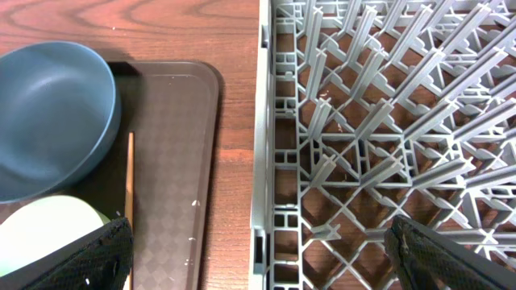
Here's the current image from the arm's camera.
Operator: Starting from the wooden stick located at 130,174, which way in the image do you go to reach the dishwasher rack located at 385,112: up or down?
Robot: up
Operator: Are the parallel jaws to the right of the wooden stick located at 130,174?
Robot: Yes
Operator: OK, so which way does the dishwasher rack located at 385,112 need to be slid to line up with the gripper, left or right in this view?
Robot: left
